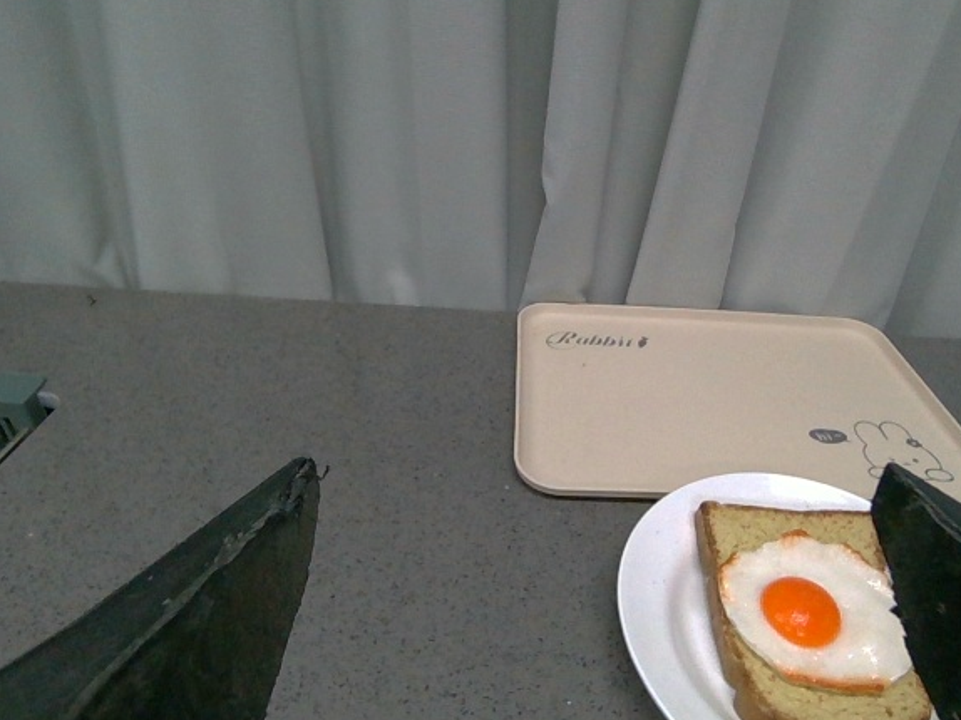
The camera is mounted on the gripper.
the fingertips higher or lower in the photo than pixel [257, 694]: higher
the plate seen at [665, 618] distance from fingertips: 31.3 centimeters
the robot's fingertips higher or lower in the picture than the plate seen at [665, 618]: higher
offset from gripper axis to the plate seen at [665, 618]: 6.9 centimeters right, 24.8 centimeters down
